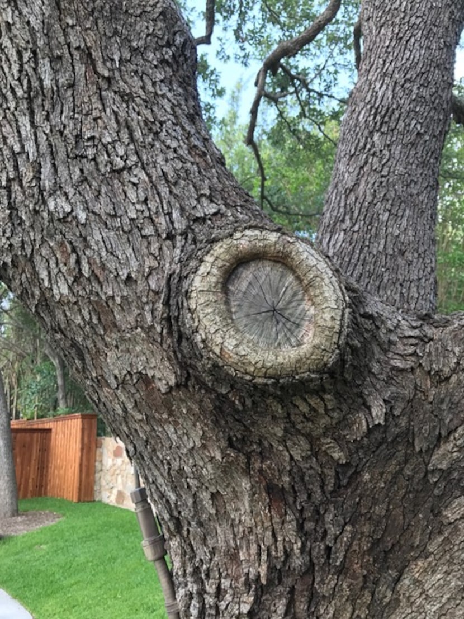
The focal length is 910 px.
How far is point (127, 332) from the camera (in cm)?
137.2
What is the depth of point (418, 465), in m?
1.39
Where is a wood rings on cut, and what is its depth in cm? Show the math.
Location: (268, 306)
Endpoints: (198, 268), (340, 347)
Size in pixels = √((340 − 198)² + (347 − 268)²) = 162 px
Physical size ≈ 24.0 cm
Distance = focal length × physical size ÷ size in pixels = 910 × 24.0 ÷ 162 = 134.8 cm
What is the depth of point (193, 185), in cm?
138.9
